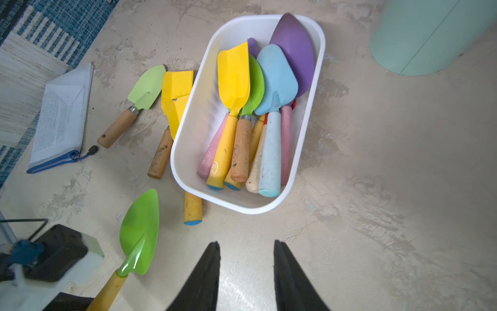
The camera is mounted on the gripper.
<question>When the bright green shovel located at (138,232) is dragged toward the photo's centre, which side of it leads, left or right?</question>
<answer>right</answer>
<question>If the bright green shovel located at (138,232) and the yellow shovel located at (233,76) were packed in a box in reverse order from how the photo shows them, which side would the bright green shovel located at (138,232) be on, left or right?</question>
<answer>right</answer>
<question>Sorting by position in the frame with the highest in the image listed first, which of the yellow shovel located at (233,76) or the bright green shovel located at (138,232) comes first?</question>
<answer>the yellow shovel</answer>
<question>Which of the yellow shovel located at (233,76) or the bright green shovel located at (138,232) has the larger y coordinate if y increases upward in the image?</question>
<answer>the yellow shovel</answer>
